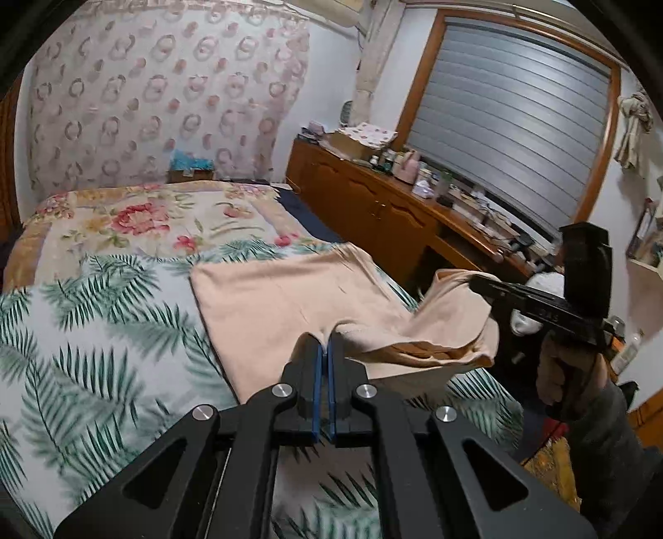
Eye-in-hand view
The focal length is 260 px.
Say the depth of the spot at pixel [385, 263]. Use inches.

about 60.3 in

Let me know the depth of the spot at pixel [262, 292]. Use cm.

about 29.5 cm

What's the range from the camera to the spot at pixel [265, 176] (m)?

about 2.049 m

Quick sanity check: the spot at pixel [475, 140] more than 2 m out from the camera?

no

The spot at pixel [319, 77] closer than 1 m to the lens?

no

